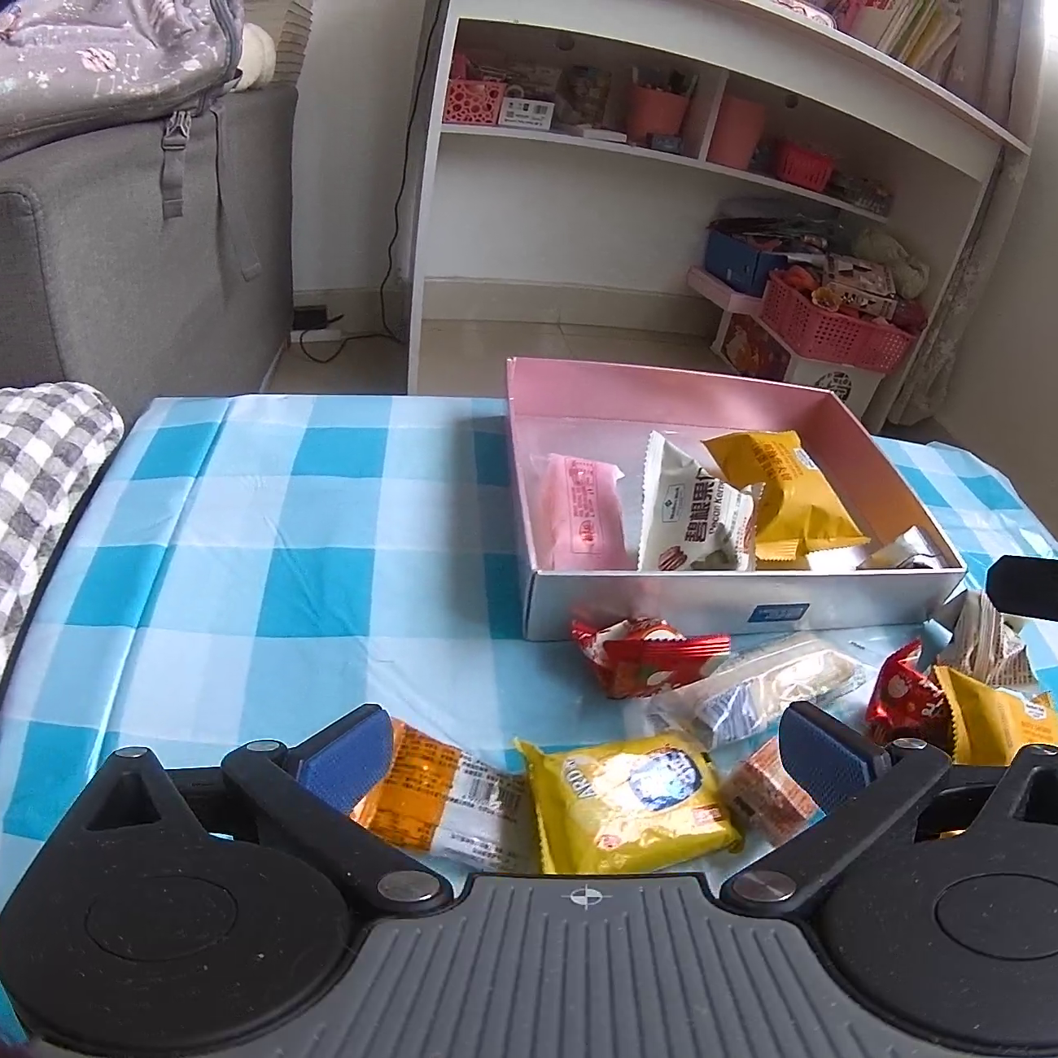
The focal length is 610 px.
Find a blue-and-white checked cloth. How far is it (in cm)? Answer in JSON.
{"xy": [268, 563], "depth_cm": 27.5}
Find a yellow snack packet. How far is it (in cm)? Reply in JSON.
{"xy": [635, 806], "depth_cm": 20.8}
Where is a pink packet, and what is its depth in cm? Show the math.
Position in the image: (580, 497)
Edge pixels: (542, 516), (620, 508)
Span in the image = sqrt((620 - 542)^2 + (516 - 508)^2) = 78 px
True span ≈ 4.0 cm
Depth = focal length * true span / span in the image = 610 * 4.0 / 78 = 31.3 cm
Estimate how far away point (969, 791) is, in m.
0.080
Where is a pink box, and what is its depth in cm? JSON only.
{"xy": [585, 409], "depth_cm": 41.5}
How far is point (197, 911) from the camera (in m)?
0.047
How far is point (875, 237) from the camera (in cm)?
101.2
